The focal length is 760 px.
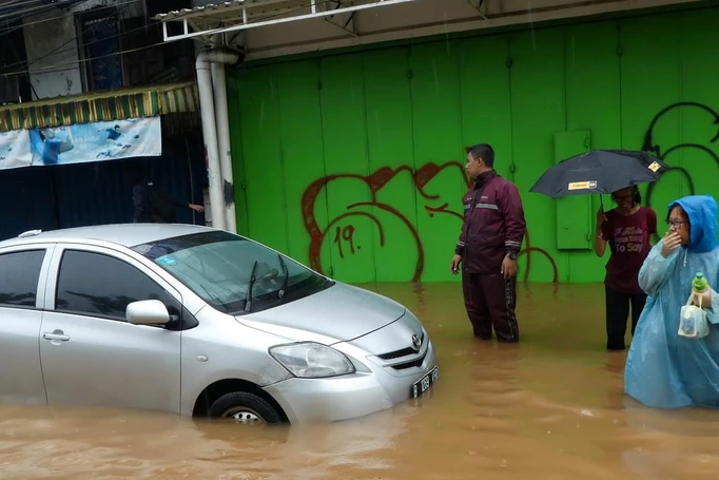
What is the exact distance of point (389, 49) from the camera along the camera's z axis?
1035 cm

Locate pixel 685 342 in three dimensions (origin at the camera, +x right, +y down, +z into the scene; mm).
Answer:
(1965, 618, 4644)

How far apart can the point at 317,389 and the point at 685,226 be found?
7.71ft

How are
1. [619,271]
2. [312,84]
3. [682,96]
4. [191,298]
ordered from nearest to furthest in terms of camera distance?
[191,298], [619,271], [682,96], [312,84]

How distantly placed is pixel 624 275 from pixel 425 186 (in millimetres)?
4536

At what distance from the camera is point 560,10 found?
9343mm

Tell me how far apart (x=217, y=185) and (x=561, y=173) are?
605 centimetres

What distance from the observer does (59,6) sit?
459 inches

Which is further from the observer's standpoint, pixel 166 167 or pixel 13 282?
pixel 166 167

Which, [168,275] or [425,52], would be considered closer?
[168,275]

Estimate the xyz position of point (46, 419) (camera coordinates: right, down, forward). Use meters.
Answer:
(-2.18, 1.25, 5.19)

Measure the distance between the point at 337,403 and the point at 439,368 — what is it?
1705mm

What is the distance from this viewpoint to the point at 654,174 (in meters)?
5.65

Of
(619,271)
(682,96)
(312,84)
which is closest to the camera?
(619,271)

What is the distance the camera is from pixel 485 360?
628 centimetres

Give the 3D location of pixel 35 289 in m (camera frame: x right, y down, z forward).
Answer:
(-2.36, 0.36, 5.44)

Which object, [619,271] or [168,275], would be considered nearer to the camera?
[168,275]

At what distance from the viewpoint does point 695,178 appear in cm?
898

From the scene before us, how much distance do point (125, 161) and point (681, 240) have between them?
10.1 meters

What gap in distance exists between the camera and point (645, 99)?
9.17 meters

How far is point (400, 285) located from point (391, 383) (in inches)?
224

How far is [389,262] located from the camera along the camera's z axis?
34.9ft

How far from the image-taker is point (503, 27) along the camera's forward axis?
380 inches
